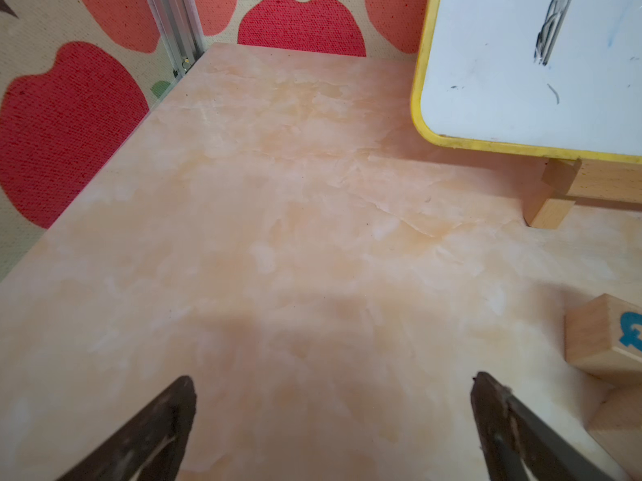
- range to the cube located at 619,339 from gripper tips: 14.4 centimeters.
